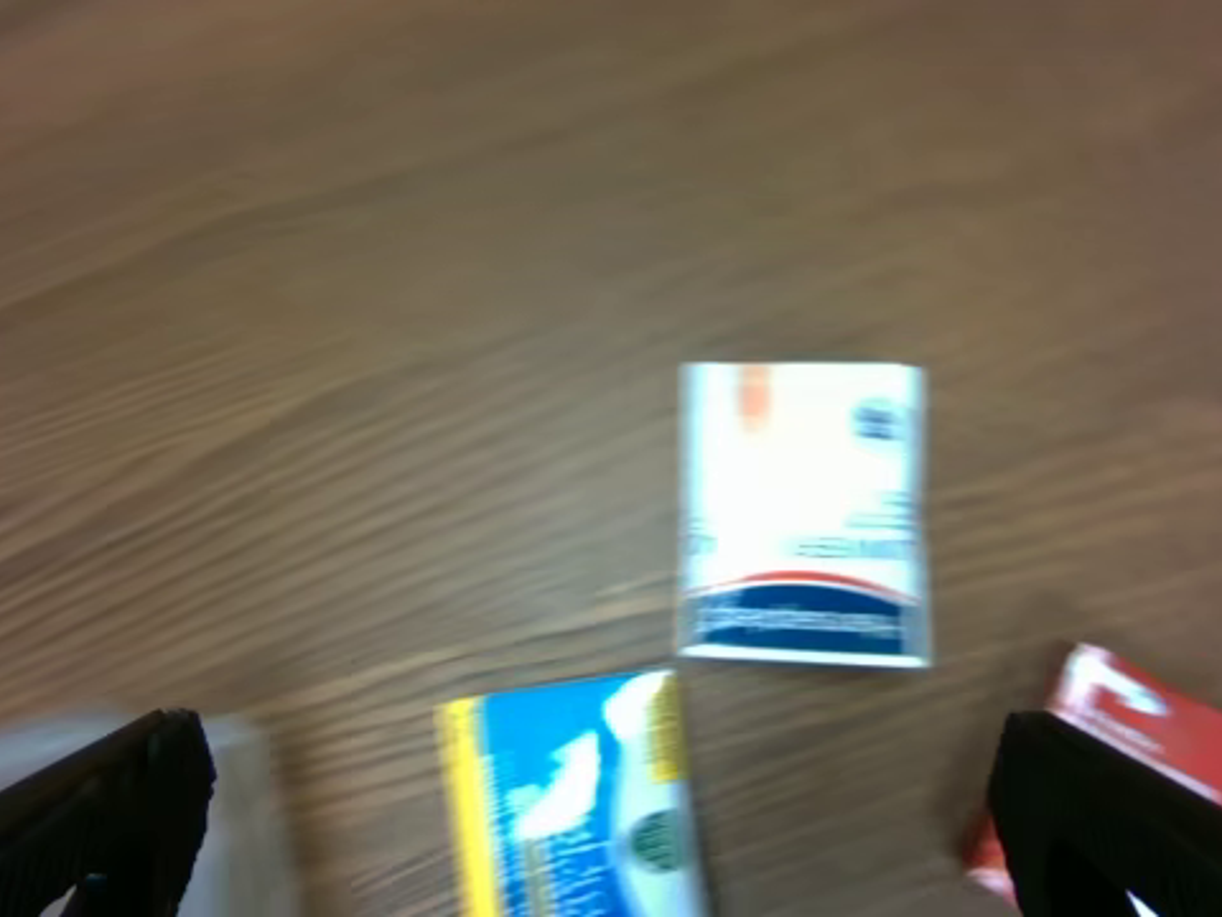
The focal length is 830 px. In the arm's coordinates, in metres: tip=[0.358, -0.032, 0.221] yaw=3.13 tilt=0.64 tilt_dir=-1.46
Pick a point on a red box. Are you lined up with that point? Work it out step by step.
Red box: at (1113, 701)
Spot straight below the gripper: (644, 671)
Offset right in the image: about 0.154 m
Offset up in the image: about -0.009 m
Image right, in the arm's axes = (cos(yaw), sin(yaw)) = (cos(3.13), sin(3.13)) = (-1.000, 0.012)
Image up, in the arm's axes = (-sin(yaw), cos(yaw)) = (-0.012, -1.000)
Move = offset right * image right + offset up * image up = 0.154 * (-1.000, 0.012) + (-0.009) * (-0.012, -1.000) = (-0.154, 0.011) m
Target = tip + move = (0.358, -0.032) + (-0.154, 0.011) = (0.204, -0.021) m
Length of the move = sqrt((-0.154)^2 + 0.011^2) = 0.154 m
Lined up (within 0.02 m)? 0.154 >= 0.02, so no
